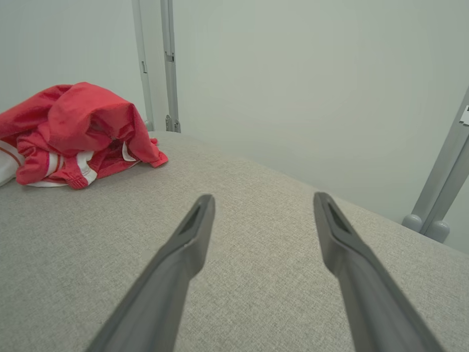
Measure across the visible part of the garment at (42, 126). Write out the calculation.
Real size ≈ 12.5 cm
Edges: (39, 92), (50, 187)
Apparent size = sqrt((50 - 39)^2 + (187 - 92)^2) = 96 px
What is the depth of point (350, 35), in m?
0.540
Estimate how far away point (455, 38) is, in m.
0.436
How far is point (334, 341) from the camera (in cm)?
17.9
